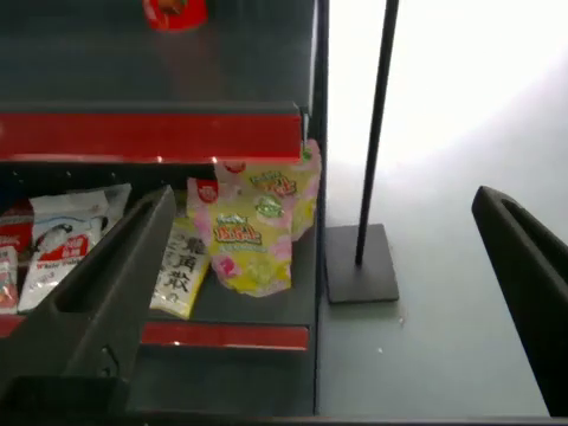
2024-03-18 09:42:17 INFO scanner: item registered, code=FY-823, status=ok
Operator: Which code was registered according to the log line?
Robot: FY-823
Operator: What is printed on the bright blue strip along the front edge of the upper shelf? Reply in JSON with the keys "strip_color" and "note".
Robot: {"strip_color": "red", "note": "The strip along the front edge of the upper shelf is red, not bright blue, and no printing can be made out on it."}
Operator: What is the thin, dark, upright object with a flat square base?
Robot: A pole on a stand
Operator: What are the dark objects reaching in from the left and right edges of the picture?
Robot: They are the fingers of the gripper.
Operator: depth of the snack bags at (x=252, y=224)
Measure in cm. Leave out the unit.
Robot: 58
